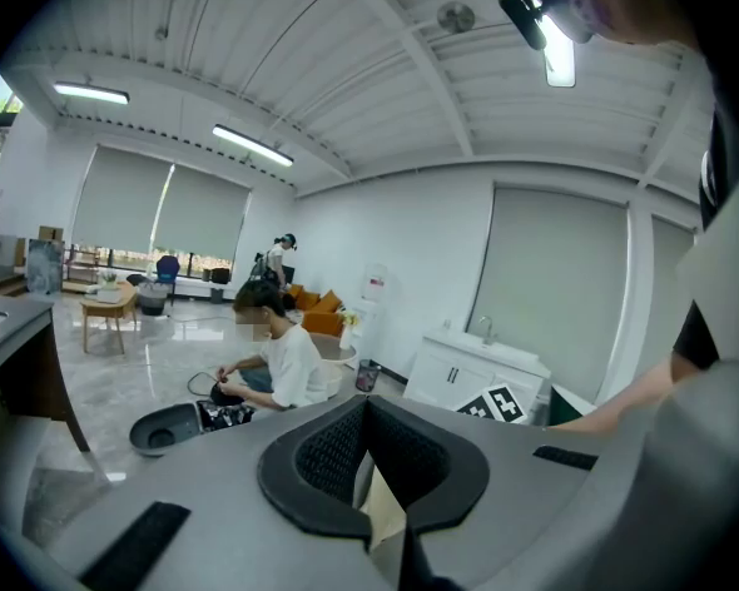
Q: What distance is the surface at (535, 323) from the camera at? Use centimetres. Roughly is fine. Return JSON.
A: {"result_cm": 148}
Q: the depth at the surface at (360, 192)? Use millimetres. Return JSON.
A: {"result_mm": 2869}
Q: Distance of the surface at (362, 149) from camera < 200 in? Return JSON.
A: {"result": true}
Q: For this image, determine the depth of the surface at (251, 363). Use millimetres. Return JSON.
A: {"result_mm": 922}
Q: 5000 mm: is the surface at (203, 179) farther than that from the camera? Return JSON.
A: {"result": false}
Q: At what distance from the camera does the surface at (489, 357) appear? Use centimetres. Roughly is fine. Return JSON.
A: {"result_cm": 120}
